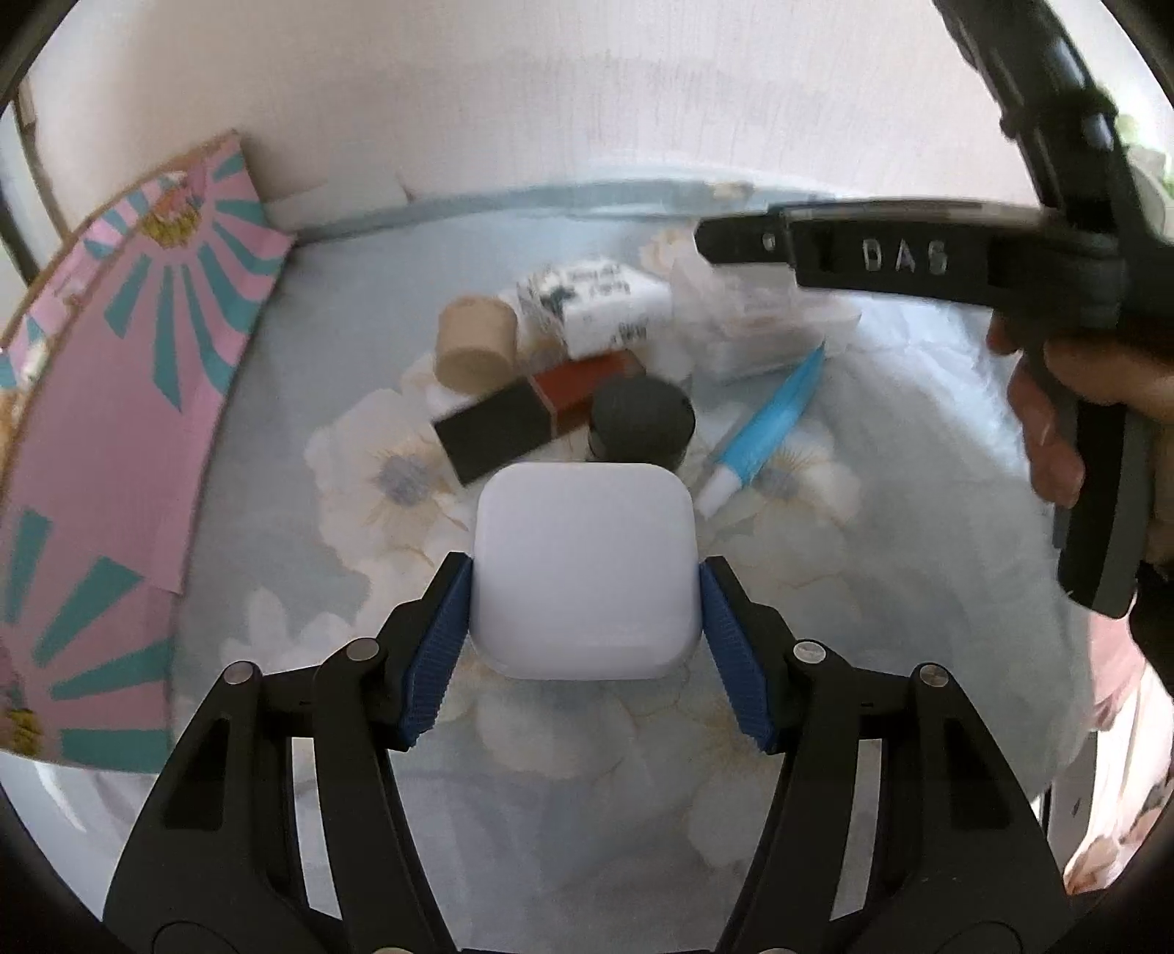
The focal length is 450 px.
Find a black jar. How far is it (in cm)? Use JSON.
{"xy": [642, 426], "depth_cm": 16.3}
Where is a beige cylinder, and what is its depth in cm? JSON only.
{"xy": [476, 346], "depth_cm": 18.4}
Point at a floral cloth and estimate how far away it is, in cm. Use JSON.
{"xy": [917, 514], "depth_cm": 16.6}
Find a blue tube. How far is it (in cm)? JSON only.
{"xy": [770, 423], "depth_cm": 17.6}
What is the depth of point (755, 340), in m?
0.198
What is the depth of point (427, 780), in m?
0.111
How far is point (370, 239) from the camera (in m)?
0.254
